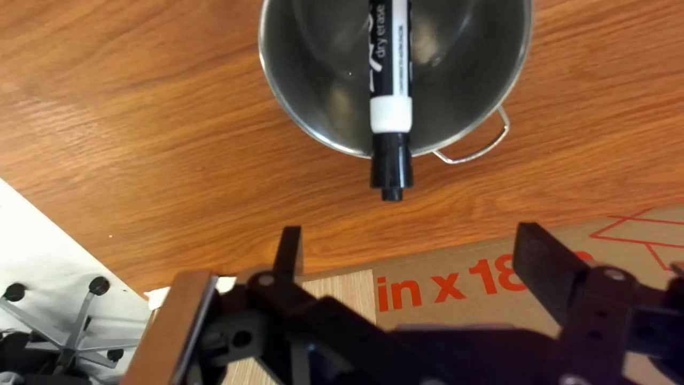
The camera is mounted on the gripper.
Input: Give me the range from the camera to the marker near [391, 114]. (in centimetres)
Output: 15.3 centimetres
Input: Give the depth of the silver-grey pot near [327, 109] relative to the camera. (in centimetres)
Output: 18.7 centimetres
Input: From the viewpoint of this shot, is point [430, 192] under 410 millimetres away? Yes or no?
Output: Yes
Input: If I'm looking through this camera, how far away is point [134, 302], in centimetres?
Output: 179.2 centimetres
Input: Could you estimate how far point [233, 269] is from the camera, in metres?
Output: 0.331 metres
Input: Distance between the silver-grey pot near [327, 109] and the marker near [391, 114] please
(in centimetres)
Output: 4.4 centimetres
